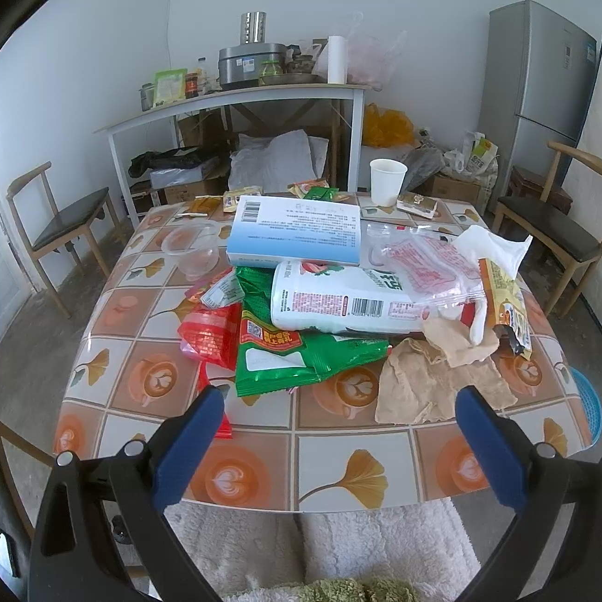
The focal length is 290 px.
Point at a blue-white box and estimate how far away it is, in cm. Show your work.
Location: (297, 232)
Edges: (231, 230), (361, 236)
Apparent span = √((361 − 231)² + (236 − 230)²) = 130 px
True span ≈ 13.1 cm
Depth = focal length × true span / apparent span = 290 × 13.1 / 130 = 29.2 cm
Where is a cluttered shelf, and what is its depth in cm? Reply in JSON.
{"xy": [243, 100], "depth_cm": 75.4}
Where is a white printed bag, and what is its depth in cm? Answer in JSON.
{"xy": [341, 301], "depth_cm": 24.3}
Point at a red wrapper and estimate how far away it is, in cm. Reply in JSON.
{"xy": [211, 338], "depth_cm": 24.8}
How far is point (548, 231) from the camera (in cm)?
73.6
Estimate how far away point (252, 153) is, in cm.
124.8
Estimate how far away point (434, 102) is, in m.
1.606
